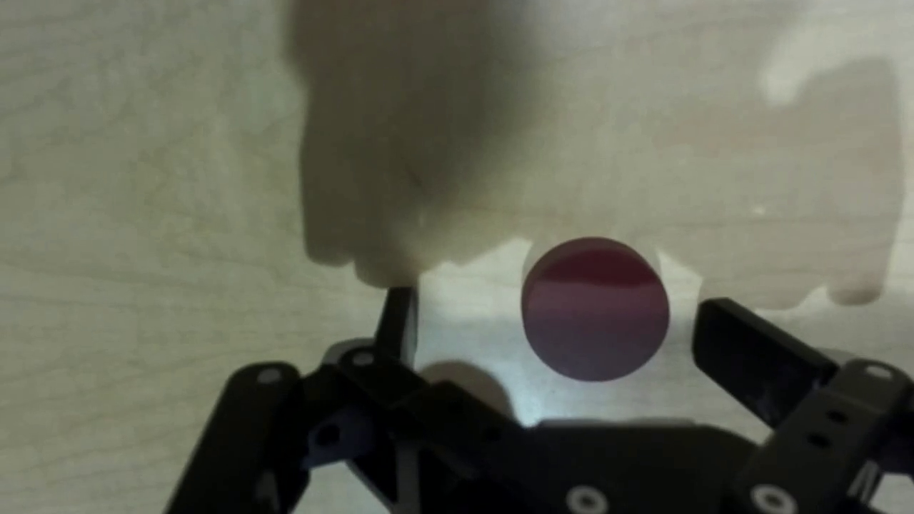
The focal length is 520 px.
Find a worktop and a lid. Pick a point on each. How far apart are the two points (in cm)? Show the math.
Worktop: at (143, 179), depth ≈ 15.4 cm
Lid: at (597, 310), depth ≈ 13.6 cm
Difference across the image ≈ 13.4 cm
Depth difference = 15.4 − 13.6 = 1.8 cm
Distance = √(difference across the image² + depth difference²) = √(13.4² + 1.8²) = 13.5 cm
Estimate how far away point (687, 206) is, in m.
0.145
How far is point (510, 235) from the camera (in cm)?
15.1
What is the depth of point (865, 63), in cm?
13.3
